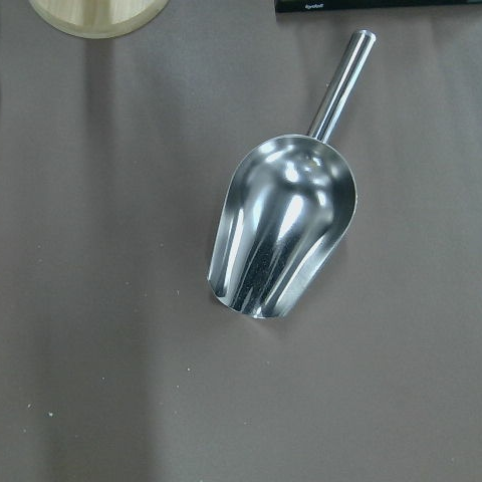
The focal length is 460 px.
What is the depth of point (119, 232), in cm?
39.8
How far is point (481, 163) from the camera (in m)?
0.395
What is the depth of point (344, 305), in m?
0.382
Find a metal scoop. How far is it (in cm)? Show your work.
Location: (290, 205)
Edge pixels: (262, 143), (355, 207)
Size in pixels = √((355 − 262)² + (207 − 143)²) = 113 px
True size ≈ 8.5 cm
Depth = focal length × true size ÷ size in pixels = 460 × 8.5 ÷ 113 = 34.6 cm
